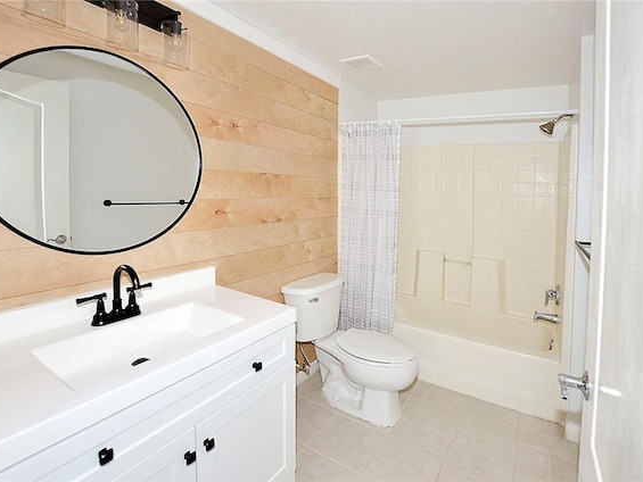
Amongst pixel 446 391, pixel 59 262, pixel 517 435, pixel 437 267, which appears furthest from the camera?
pixel 437 267

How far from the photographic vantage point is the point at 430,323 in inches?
130

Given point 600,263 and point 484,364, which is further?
point 484,364

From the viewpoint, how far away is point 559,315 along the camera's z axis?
243 cm

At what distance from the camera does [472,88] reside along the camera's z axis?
9.57ft

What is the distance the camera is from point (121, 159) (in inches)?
59.2

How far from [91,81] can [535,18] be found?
1.98 meters

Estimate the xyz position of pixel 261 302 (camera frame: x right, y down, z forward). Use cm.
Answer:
(-26, 27, 159)

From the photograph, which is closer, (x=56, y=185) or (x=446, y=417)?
(x=56, y=185)

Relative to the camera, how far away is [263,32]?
6.71 feet

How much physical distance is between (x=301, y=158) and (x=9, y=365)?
178 cm

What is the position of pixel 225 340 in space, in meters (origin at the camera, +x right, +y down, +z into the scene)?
(-0.32, 0.33, 1.23)

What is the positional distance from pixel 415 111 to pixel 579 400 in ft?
8.16

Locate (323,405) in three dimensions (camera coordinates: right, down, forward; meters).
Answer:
(0.02, 1.07, 2.40)

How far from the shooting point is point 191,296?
166 centimetres

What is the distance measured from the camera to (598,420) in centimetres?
74

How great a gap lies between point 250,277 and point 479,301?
206 centimetres

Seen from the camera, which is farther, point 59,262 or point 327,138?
point 327,138

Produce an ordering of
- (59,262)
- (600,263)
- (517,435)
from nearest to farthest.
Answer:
(600,263) < (59,262) < (517,435)

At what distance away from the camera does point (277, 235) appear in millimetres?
2259

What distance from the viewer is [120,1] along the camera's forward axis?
4.45ft

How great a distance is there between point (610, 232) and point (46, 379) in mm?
1327

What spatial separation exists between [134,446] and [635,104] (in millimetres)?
1301
